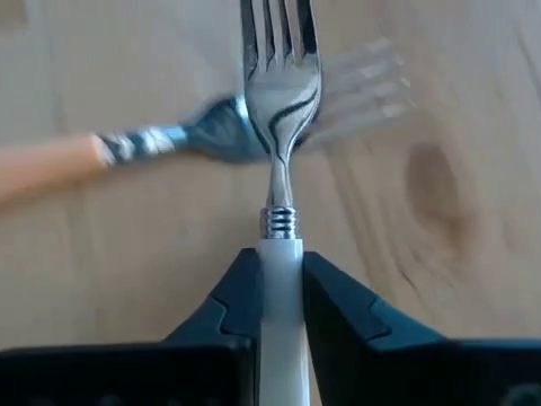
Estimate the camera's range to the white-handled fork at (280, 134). Its depth is about 4.2 inches.
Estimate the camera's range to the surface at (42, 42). Its depth is about 4.3 inches.
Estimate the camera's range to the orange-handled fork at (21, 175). Its depth is about 3.9 inches.
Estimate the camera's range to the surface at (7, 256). Its depth is about 4.0 inches.
